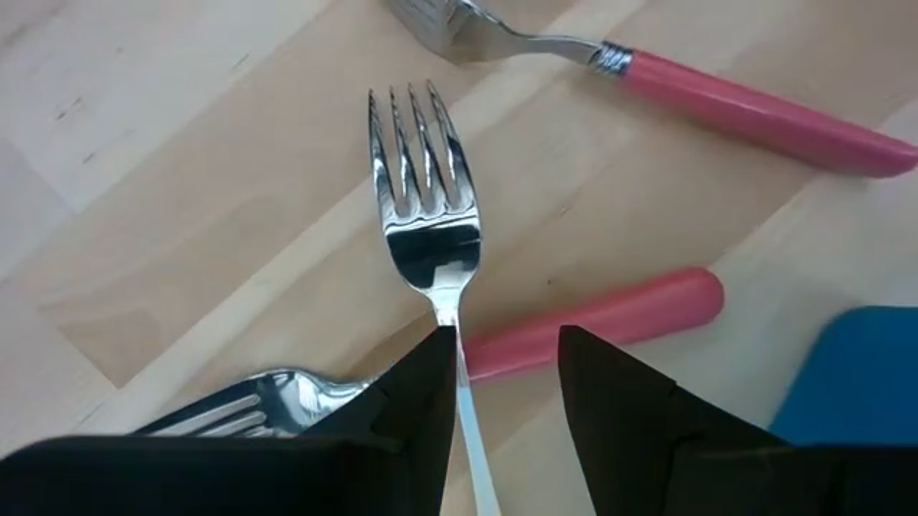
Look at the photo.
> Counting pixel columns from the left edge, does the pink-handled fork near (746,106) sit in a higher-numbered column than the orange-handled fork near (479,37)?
yes
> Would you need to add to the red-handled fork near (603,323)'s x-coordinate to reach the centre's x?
no
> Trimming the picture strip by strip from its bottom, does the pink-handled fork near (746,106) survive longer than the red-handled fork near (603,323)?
yes
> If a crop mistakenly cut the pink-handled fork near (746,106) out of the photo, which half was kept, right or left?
left
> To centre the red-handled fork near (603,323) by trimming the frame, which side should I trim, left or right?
left
